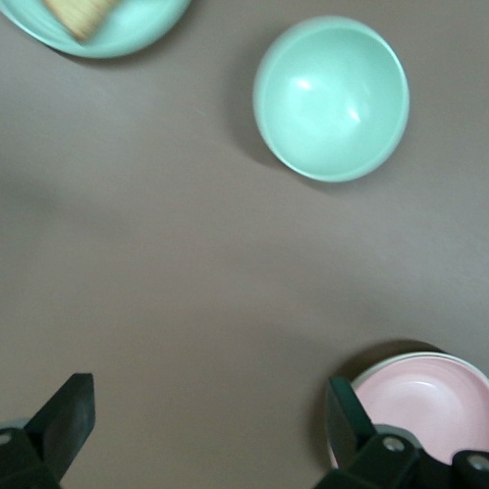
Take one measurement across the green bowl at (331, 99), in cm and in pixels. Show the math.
Physical size: about 13.6 cm
Edge pixels: (276, 155), (387, 43)
Apparent size = sqrt((387 - 276)^2 + (155 - 43)^2) = 158 px
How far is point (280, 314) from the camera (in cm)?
43.5
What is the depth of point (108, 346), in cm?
43.1
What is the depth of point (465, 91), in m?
0.401
